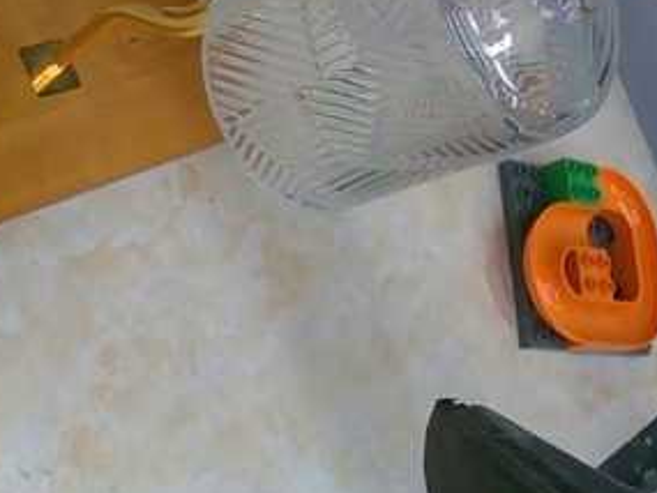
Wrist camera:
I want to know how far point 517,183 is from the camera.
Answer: 0.710 meters
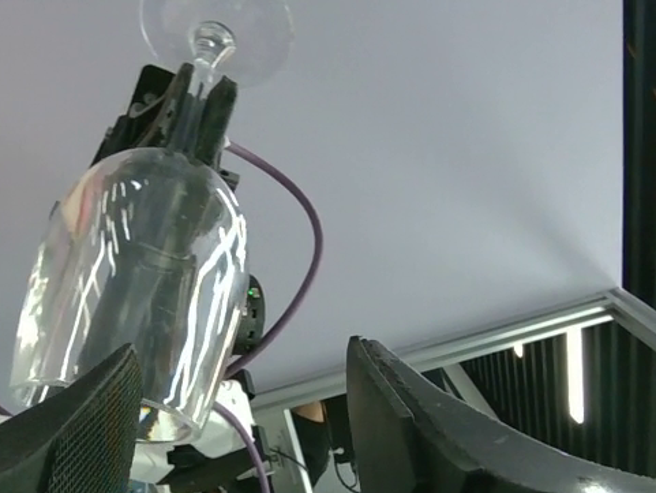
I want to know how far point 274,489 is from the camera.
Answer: 1.099 meters
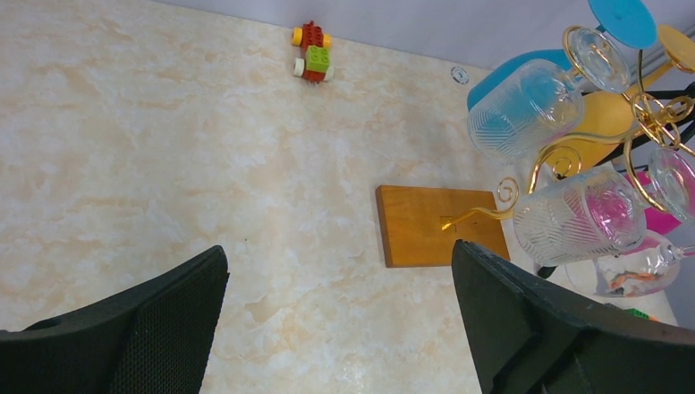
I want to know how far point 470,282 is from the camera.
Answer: 0.129 meters
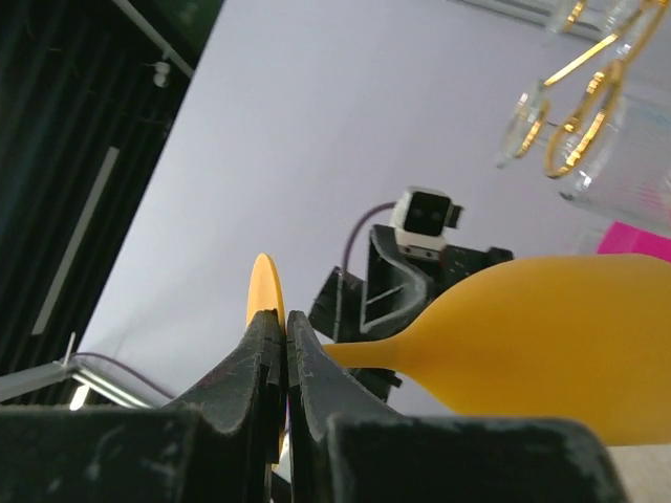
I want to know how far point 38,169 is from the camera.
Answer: 2.005 meters
